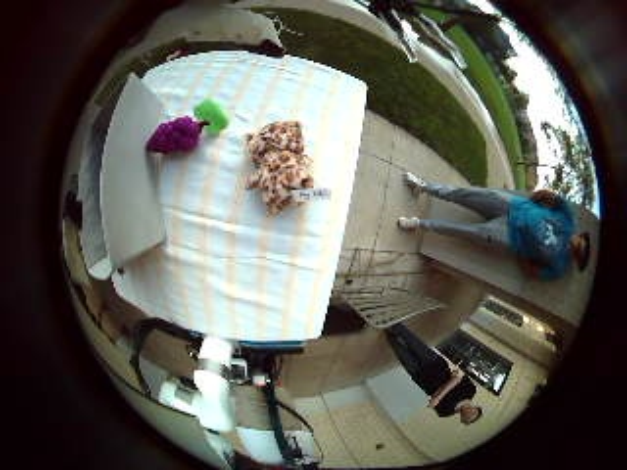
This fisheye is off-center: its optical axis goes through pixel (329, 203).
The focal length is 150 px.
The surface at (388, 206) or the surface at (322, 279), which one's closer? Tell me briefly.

I'd say the surface at (322, 279).

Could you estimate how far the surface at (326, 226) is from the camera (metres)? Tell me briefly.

The camera is 0.31 m from the surface at (326, 226).

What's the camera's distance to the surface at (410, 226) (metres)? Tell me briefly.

Roughly 1.28 m from the viewpoint.

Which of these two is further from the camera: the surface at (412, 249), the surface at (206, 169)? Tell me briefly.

The surface at (412, 249).

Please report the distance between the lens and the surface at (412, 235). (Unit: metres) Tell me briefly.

Looks like 1.42 m.

